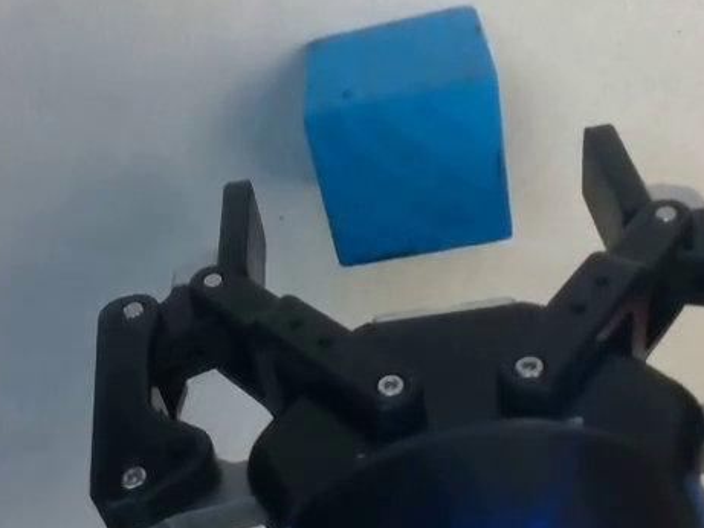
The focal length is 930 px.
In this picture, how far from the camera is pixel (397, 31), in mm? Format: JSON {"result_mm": 269}
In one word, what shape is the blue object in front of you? Cube
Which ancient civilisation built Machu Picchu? Machu Picchu was built by the Inca civilisation.
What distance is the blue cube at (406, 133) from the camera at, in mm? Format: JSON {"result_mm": 238}
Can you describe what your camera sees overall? A blue block sits on a plain, pale surface. My black gripper fills the lower part of the view, with its two fingers spread apart and silver screws visible at its joints.
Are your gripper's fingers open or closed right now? Open
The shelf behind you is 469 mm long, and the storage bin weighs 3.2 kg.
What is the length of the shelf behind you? 469 mm
